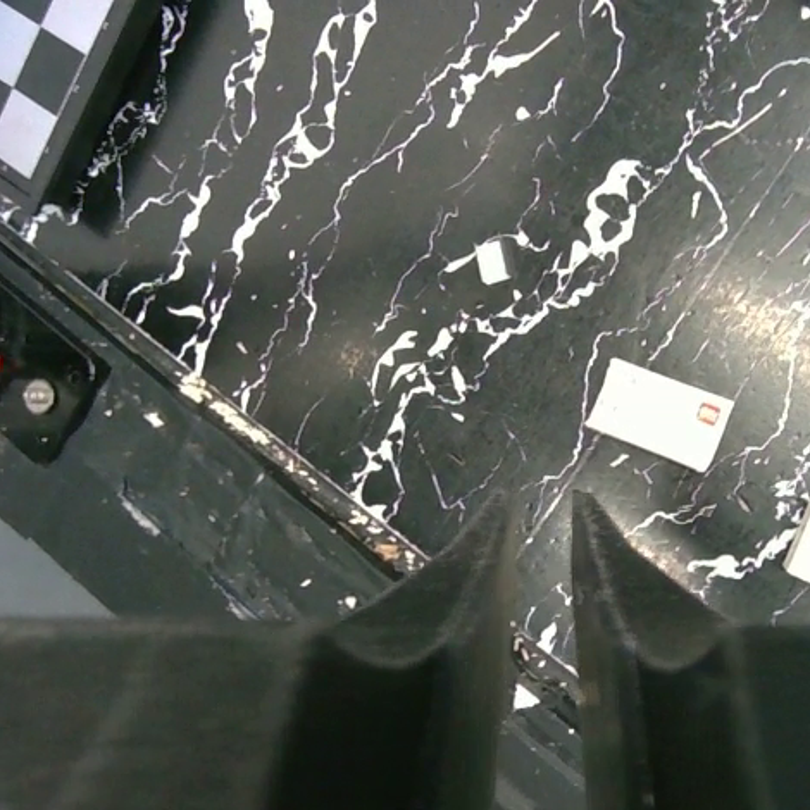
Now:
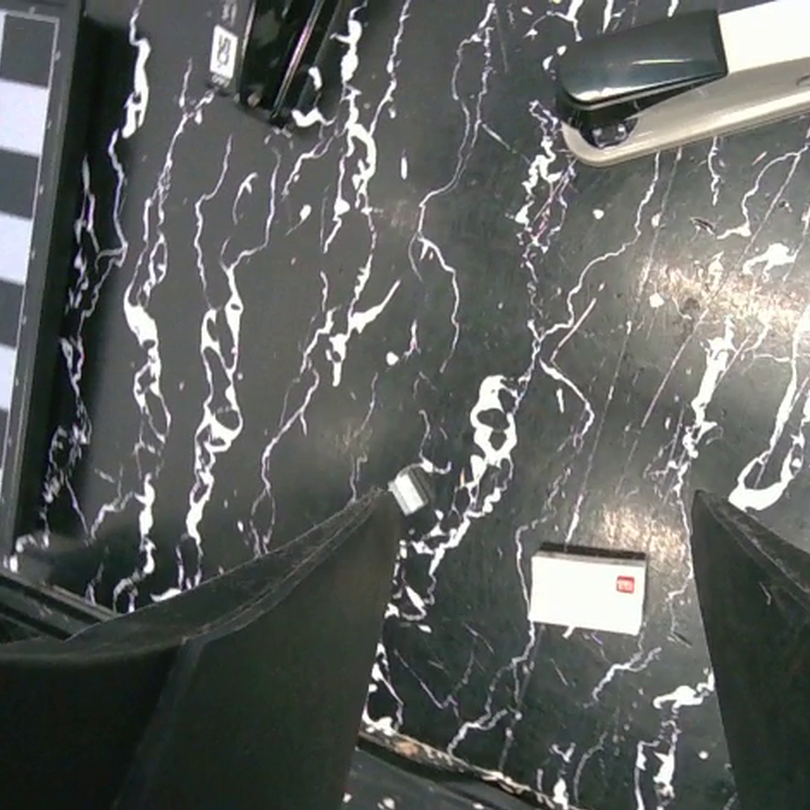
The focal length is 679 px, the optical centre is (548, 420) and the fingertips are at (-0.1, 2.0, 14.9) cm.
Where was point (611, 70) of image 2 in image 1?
out of view
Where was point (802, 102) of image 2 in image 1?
out of view
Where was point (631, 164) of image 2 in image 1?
out of view
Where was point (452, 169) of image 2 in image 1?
out of view
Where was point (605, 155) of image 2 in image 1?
out of view
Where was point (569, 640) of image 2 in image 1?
[616, 470]
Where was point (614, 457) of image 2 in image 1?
[735, 281]
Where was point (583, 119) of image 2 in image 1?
out of view
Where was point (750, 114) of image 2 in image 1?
out of view
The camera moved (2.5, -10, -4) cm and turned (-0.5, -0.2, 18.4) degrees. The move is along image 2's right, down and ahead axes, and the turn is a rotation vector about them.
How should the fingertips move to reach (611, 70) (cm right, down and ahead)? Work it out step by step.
Match in image 1: out of view, so can't triangulate
Estimated depth ≈ 25.1 cm
Right of the camera ≈ 2.3 cm
Down from the camera ≈ -13.1 cm
Offset = (right, down, depth) − fingertips = (2.3, -13.1, 25.1) − (-0.1, 2.0, 14.9) = (2.4, -15.1, 10.2) cm
Between the fingers? no
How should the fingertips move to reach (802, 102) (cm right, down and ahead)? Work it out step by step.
Match in image 1: out of view, so can't triangulate
Estimated depth ≈ 28.5 cm
Right of the camera ≈ 10.8 cm
Down from the camera ≈ -13.5 cm
Offset = (right, down, depth) − fingertips = (10.8, -13.5, 28.5) − (-0.1, 2.0, 14.9) = (10.9, -15.5, 13.6) cm
Between the fingers? no
